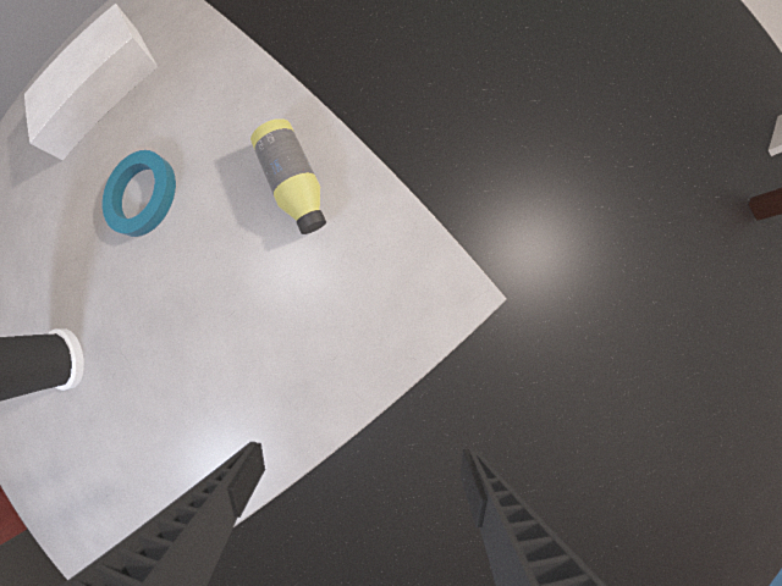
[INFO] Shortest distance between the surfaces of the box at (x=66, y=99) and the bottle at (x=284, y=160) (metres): 0.272
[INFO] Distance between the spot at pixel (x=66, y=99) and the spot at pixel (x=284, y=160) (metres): 0.386
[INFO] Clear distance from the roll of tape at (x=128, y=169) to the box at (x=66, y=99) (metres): 0.140
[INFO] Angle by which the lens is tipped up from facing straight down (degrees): 4
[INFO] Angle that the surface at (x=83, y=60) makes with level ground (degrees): 0
